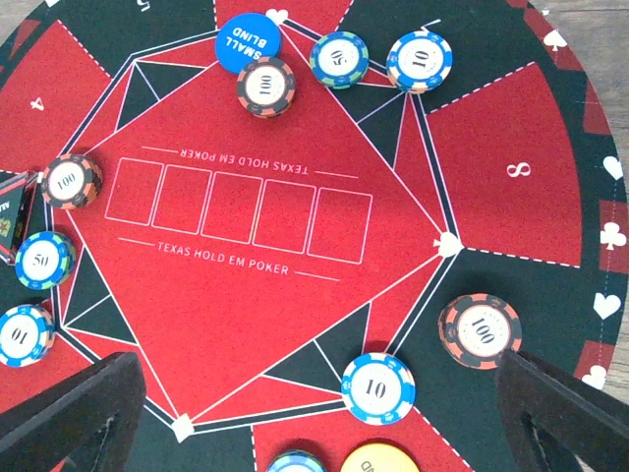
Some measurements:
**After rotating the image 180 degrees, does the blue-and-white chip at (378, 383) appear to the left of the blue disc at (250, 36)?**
yes

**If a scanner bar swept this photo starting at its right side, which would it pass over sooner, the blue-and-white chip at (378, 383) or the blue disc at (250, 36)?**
the blue-and-white chip

